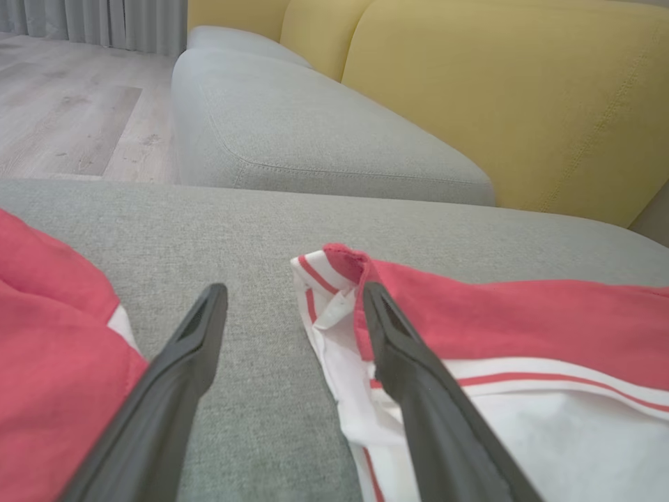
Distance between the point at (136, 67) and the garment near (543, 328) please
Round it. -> 286cm
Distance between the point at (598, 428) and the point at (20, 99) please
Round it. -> 199cm
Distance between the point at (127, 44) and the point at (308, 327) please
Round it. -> 358cm
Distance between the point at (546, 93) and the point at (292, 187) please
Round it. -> 53cm
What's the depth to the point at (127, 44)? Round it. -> 271cm
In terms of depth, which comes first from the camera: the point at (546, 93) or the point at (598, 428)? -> The point at (598, 428)
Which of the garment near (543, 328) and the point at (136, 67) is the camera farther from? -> The point at (136, 67)
